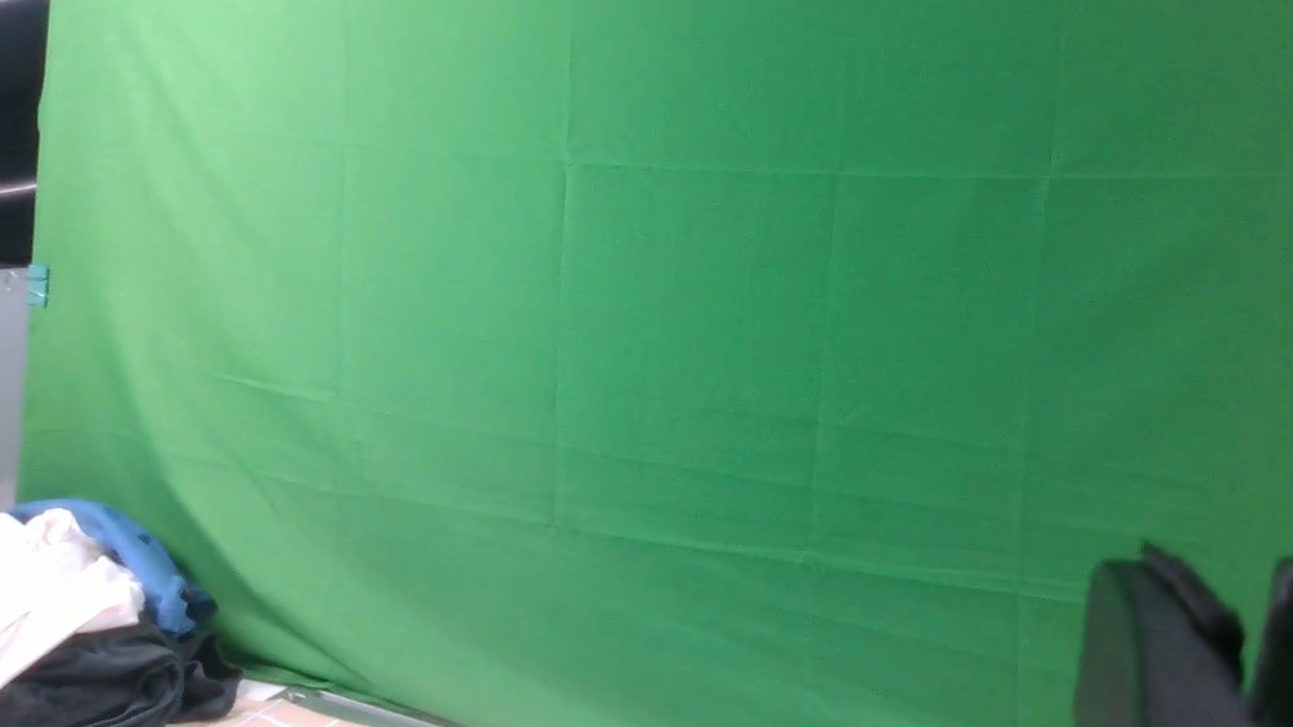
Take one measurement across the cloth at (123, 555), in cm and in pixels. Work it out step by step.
True span ≈ 13.6 cm
Opposite edges: (52, 501), (206, 620)
Apparent span = √((206 - 52)² + (620 - 501)²) = 195 px
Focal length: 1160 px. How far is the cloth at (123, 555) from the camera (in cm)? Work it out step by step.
Distance = focal length · true span / apparent span = 1160 · 13.6 / 195 = 80.9 cm
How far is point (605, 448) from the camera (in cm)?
74.8
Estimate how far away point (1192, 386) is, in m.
0.637
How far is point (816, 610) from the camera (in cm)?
71.5
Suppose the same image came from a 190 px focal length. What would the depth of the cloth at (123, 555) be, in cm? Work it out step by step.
Distance = focal length · true span / apparent span = 190 · 13.6 / 195 = 13.3 cm
